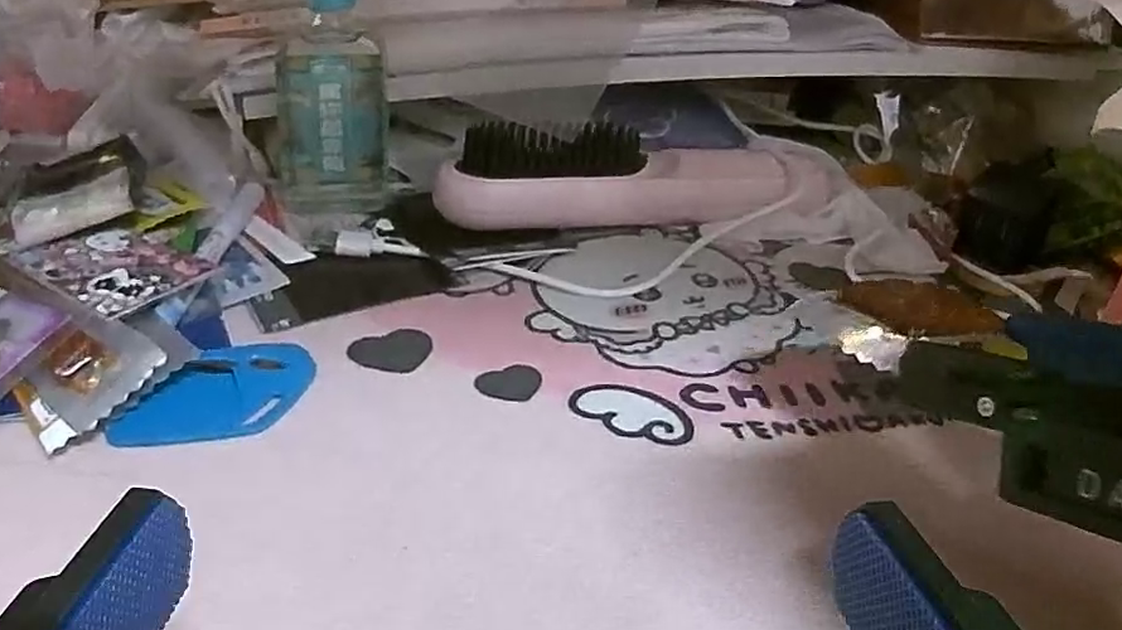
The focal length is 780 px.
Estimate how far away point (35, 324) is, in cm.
22.9
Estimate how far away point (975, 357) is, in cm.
17.8
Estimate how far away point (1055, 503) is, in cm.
12.3
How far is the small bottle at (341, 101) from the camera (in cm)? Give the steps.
Physical span ≈ 5.0 cm
Edges: (276, 100), (384, 102)
Span in the image = √((384 - 276)² + (102 - 100)²) = 108 px
Distance = focal length × physical span / span in the image = 780 × 5.0 / 108 = 36.1 cm
